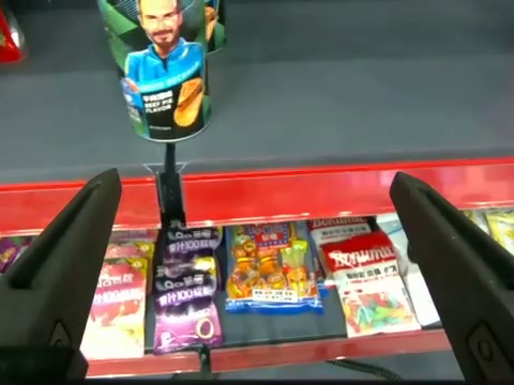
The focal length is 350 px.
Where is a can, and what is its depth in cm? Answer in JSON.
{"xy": [154, 27], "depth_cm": 20.7}
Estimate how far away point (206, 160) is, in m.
0.254
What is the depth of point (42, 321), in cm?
7.4
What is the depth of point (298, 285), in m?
0.601
